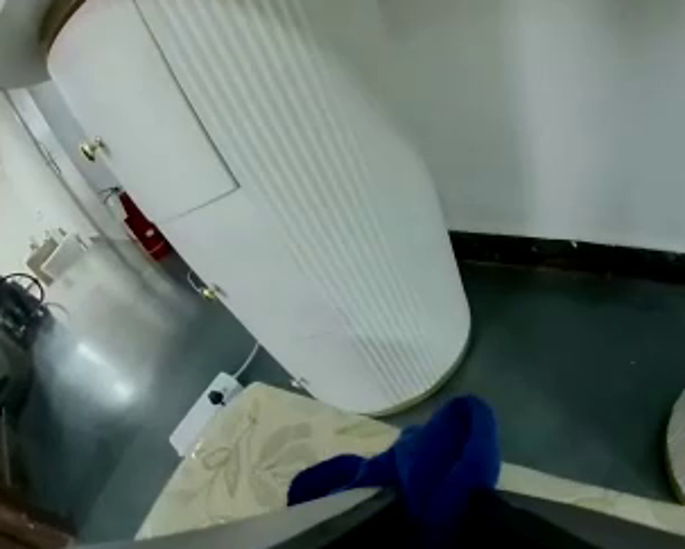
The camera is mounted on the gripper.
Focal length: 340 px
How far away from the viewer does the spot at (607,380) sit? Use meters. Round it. I'd estimate 0.45 m.
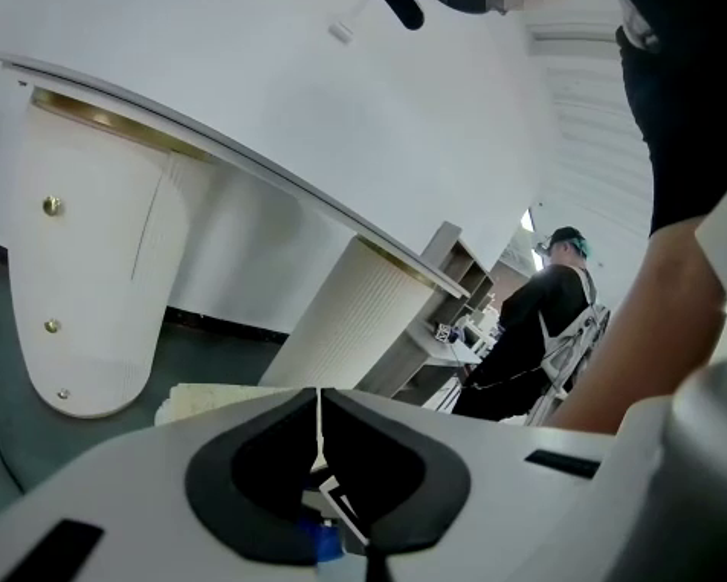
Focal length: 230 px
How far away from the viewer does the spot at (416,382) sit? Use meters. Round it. I'd estimate 1.80 m.
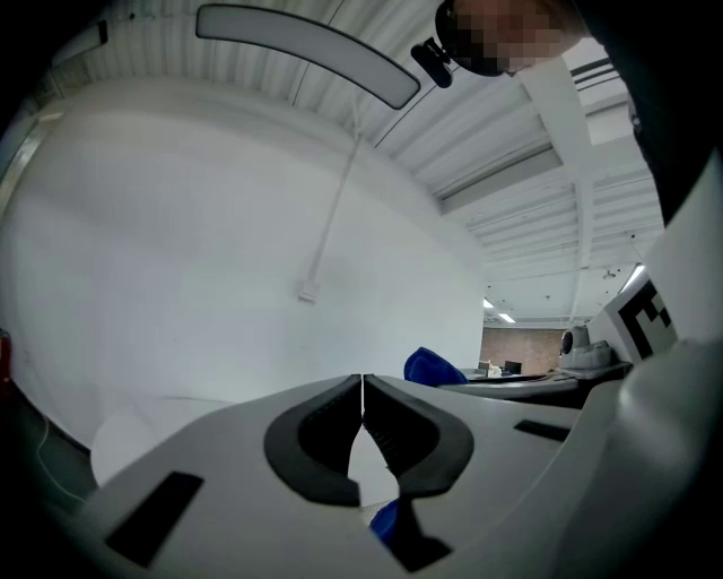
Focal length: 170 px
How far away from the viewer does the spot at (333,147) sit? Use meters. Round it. I'd estimate 0.95 m.
